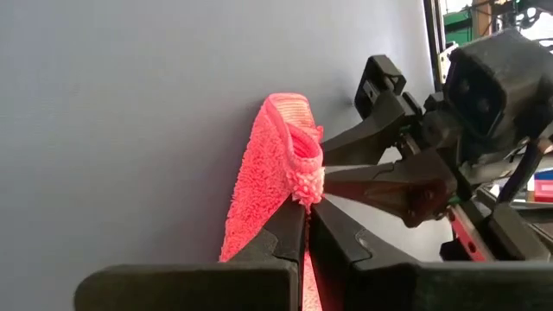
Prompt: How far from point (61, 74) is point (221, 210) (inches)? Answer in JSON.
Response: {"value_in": 3.6}

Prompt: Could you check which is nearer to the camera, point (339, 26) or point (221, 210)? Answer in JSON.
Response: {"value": "point (221, 210)"}

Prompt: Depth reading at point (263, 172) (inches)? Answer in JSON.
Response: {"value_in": 5.5}

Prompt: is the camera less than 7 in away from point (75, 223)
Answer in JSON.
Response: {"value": true}

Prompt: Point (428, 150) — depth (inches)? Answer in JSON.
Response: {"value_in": 7.1}

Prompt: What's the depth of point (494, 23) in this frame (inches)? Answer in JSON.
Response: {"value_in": 53.6}

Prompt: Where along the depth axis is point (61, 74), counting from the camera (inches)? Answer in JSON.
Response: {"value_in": 4.1}

